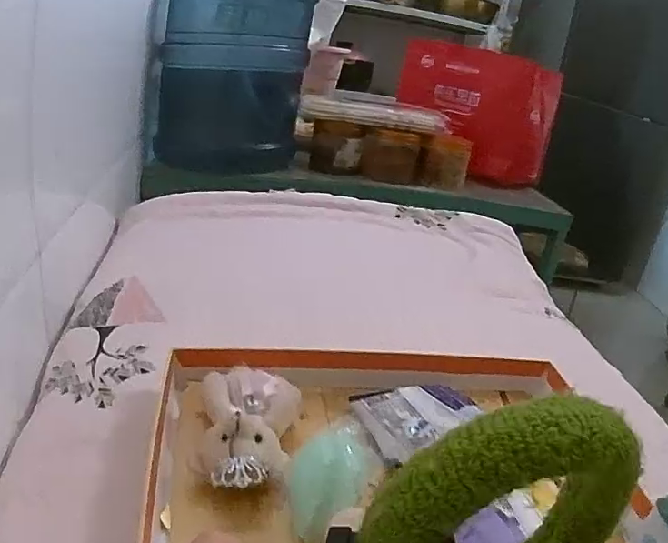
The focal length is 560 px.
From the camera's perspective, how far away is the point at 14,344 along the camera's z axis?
36.5 centimetres

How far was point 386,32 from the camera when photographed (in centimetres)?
201.7

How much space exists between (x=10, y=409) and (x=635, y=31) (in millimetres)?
2176

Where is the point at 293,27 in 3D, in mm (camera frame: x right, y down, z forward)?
(-78, -427, 906)

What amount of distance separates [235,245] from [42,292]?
0.254 m

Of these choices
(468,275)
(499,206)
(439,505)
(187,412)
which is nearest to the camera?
(439,505)

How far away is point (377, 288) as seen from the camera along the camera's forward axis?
1.915ft

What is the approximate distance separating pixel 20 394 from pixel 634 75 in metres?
2.179

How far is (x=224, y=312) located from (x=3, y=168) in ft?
0.790

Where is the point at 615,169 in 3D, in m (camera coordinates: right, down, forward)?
(1.097, -0.456, 2.016)

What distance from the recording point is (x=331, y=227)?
0.711 meters

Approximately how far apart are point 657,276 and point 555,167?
731 millimetres

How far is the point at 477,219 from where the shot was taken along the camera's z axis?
2.648ft

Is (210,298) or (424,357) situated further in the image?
(210,298)

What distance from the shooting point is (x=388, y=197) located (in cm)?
98.0

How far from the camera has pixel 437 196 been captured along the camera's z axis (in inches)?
38.76

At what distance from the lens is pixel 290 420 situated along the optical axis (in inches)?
13.37

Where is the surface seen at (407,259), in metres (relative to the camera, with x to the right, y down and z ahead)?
(0.087, -0.015, 0.662)

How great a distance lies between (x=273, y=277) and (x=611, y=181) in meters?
1.904

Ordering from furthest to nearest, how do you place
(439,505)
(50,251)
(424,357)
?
(50,251) > (424,357) > (439,505)

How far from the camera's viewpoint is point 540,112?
1107 mm

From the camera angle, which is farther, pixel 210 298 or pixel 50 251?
pixel 210 298

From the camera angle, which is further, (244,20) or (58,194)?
(244,20)
